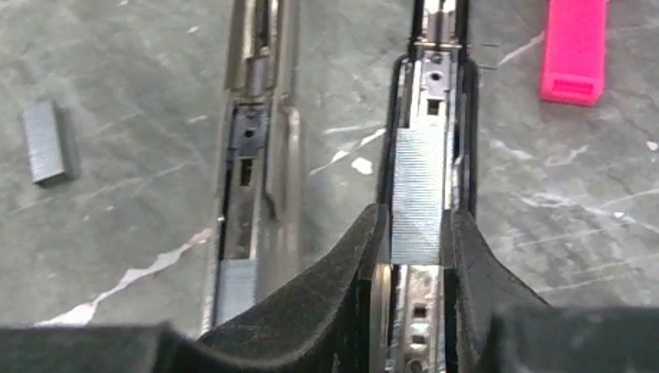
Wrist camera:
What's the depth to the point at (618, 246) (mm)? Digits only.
229
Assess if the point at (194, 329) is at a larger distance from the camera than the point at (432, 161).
Yes.
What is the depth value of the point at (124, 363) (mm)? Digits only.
36
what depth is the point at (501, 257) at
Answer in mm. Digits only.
235
